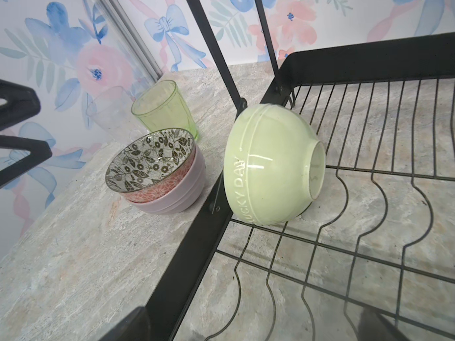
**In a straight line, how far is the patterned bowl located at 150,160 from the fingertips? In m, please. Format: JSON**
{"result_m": 0.30}

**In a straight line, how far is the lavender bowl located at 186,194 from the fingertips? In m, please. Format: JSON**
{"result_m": 0.21}

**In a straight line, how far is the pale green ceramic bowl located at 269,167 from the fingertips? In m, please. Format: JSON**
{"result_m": 0.11}

